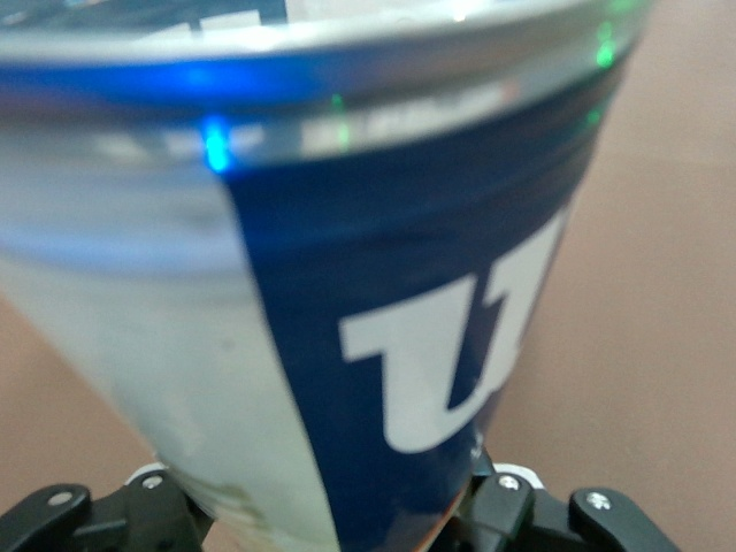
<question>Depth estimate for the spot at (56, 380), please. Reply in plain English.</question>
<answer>The spot at (56, 380) sits 0.251 metres from the camera.</answer>
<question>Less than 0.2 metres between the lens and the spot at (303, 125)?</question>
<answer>Yep.</answer>
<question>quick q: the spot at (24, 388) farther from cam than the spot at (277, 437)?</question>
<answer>Yep.</answer>
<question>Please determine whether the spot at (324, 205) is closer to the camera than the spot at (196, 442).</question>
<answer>Yep.</answer>
